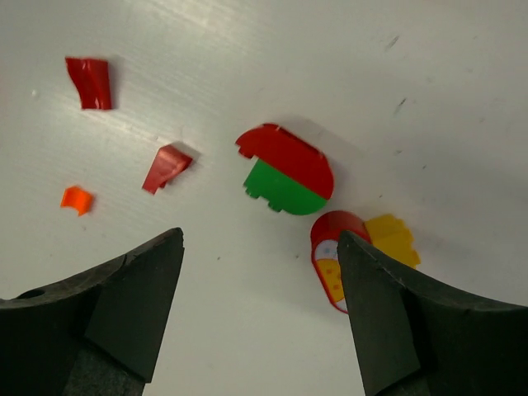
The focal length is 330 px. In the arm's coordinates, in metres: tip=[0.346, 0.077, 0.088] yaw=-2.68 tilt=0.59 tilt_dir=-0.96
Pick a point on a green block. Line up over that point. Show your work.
Green block: pixel (286, 195)
Spot straight below the gripper: (270, 204)
Error right in the picture ≈ 0.010 m
Error up in the picture ≈ 0.006 m
Picture right, in the arm's axes = (cos(yaw), sin(yaw)) = (cos(-2.68), sin(-2.68)) = (-0.895, -0.445)
Picture up, in the arm's axes = (-sin(yaw), cos(yaw)) = (0.445, -0.895)
Move = error right · picture right + error up · picture up = 0.010 · (-0.895, -0.445) + 0.006 · (0.445, -0.895) = (-0.006, -0.010) m
Target = tip + move = (0.346, 0.077) + (-0.006, -0.010) = (0.340, 0.067) m
Distance to move = √((-0.006)² + (-0.010)²) = 0.012 m
Lined up to begin with (within 0.02 m)? 0.012 < 0.02, so yes
